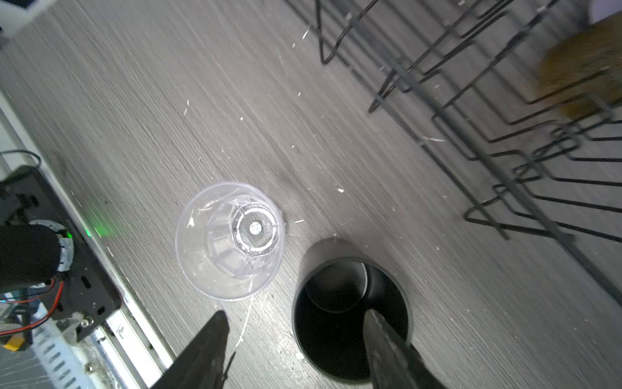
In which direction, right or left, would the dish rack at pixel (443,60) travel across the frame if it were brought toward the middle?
left
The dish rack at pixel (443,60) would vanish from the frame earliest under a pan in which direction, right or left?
left
